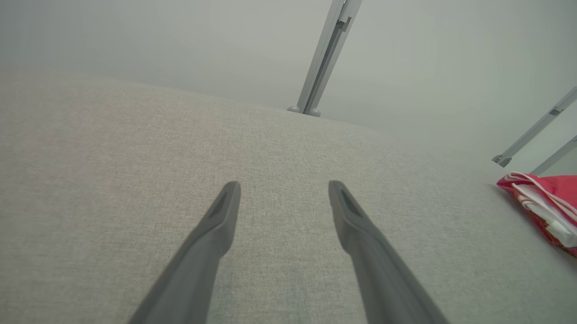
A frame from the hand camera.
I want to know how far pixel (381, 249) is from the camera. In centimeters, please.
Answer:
Looks like 6.8 centimeters.
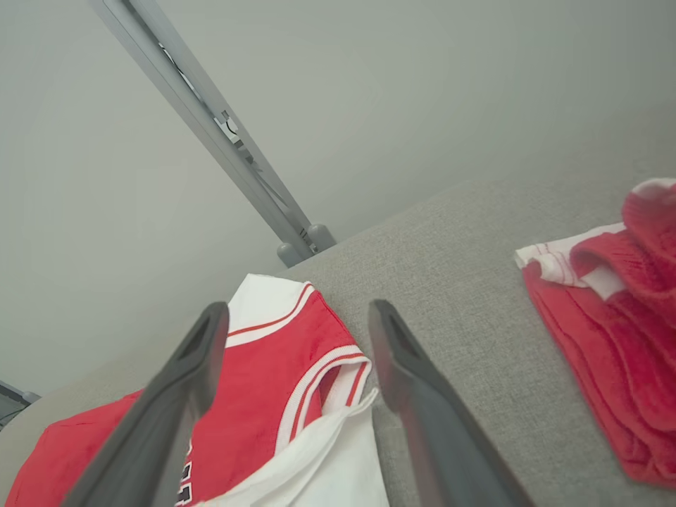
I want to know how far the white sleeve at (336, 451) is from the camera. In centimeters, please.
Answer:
Looks like 18.5 centimeters.
